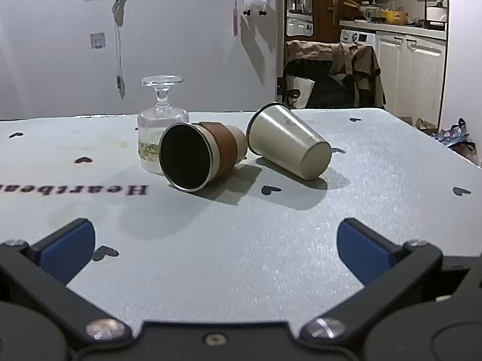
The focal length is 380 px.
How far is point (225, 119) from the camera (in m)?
0.732
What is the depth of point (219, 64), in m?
1.361
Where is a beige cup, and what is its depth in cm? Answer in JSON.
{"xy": [279, 136], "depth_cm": 48.1}
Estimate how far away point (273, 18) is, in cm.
132.2
